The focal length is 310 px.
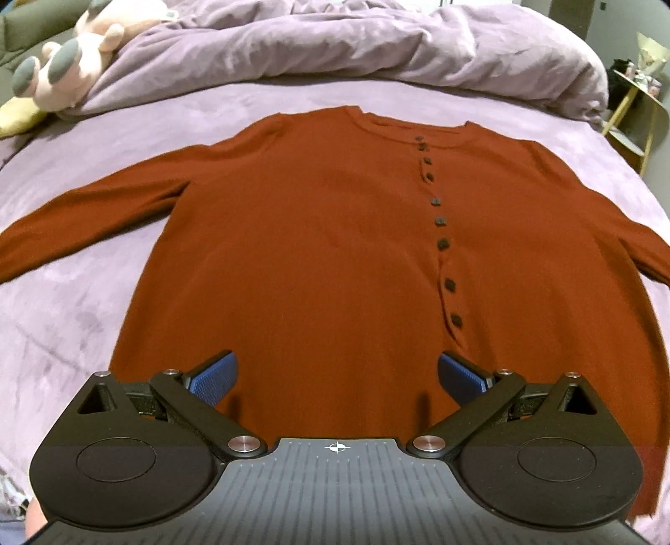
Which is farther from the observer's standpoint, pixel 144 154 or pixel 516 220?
pixel 144 154

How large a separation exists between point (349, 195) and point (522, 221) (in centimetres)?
17.7

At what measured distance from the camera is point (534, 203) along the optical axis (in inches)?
11.59

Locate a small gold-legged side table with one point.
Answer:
[641,101]

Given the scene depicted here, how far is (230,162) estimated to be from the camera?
33.5cm

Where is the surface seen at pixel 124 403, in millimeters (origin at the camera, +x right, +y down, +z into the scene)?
(-58, 35, 66)

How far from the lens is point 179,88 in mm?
501

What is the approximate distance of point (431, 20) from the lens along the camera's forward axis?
0.522m

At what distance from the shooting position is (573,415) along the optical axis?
0.190ft

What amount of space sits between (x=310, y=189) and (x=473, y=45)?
0.541 m

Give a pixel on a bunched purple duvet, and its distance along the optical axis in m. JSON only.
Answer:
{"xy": [335, 46], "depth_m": 0.475}

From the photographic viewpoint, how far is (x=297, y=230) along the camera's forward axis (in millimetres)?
249

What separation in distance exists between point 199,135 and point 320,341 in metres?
0.365

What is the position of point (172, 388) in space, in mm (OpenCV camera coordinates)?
(-49, 33, 80)

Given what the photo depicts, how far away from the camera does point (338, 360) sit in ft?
0.605

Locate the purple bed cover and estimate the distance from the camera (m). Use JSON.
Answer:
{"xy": [76, 319], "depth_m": 0.201}

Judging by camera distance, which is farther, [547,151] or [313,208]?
[547,151]

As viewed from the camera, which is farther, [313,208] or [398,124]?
[398,124]

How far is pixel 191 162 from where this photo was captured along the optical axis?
339mm

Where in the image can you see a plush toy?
[71, 63]

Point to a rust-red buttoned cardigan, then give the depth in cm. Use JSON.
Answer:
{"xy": [318, 252], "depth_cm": 23.5}

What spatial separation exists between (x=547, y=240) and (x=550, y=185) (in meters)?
0.131
